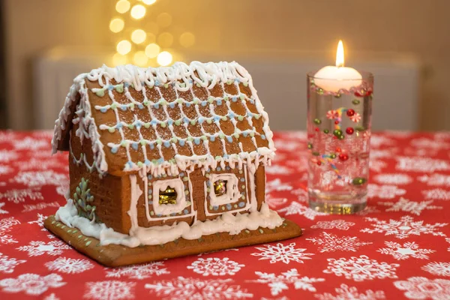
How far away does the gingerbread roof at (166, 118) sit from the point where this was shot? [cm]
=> 91.9 cm
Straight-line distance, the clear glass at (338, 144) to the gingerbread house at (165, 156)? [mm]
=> 207 mm
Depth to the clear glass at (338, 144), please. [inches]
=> 40.6 in
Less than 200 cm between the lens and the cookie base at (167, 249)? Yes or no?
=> Yes
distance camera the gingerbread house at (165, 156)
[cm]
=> 90.2 cm
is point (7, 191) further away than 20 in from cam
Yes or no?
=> Yes
